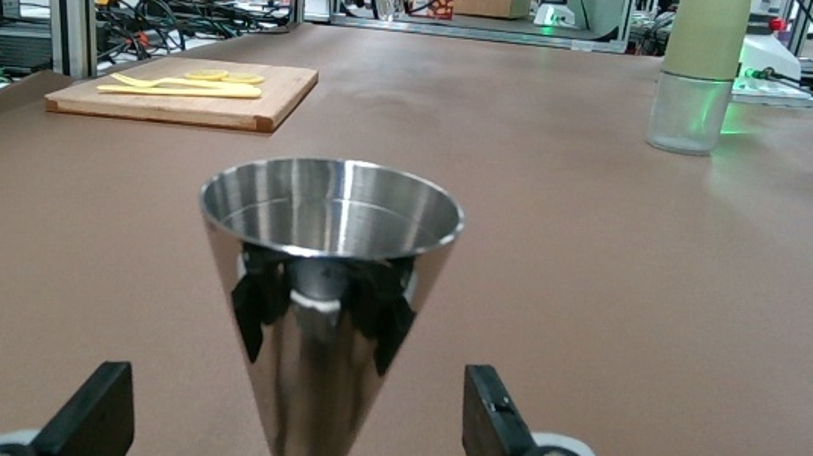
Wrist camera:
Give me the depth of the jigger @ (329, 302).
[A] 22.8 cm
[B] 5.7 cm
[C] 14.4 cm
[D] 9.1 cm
D
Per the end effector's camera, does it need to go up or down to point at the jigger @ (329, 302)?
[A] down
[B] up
B
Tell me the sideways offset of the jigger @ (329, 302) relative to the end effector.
0.9 cm to the right
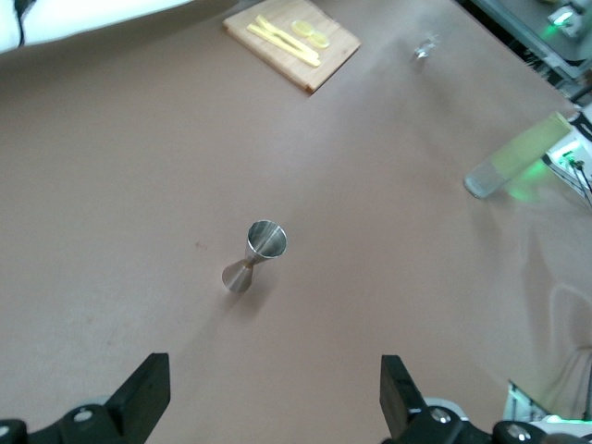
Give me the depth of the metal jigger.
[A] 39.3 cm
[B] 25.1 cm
A
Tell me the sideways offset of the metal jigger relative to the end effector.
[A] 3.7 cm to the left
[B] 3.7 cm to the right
A
